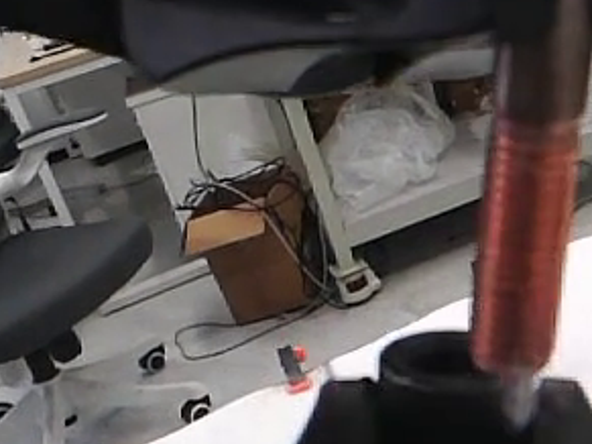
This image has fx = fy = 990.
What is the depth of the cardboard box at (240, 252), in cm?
256.2
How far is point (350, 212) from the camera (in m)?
2.65
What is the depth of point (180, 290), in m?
3.05
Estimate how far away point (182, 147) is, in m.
2.92
